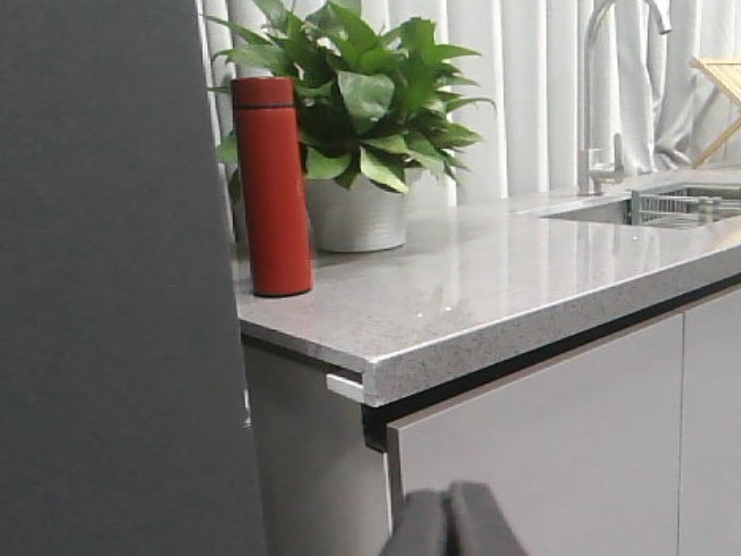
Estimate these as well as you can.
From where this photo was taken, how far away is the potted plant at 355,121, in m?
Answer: Around 1.014 m
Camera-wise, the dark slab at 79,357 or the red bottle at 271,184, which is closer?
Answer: The dark slab
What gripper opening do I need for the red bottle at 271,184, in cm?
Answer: Around 6.6 cm
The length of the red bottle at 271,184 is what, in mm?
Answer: Around 241 mm
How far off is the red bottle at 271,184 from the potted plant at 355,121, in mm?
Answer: Around 207 mm
